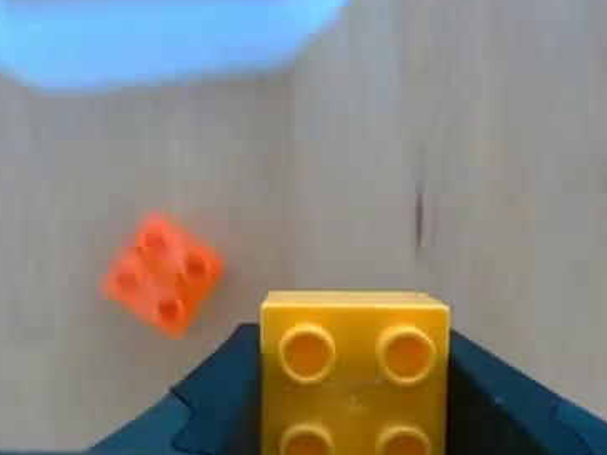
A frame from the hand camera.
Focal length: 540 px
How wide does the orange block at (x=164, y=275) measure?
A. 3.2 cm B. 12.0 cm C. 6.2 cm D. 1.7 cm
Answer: A.
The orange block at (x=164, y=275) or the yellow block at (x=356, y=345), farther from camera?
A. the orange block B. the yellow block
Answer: A.
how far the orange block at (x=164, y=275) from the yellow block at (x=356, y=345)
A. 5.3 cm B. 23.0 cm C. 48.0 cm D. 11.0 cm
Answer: D.
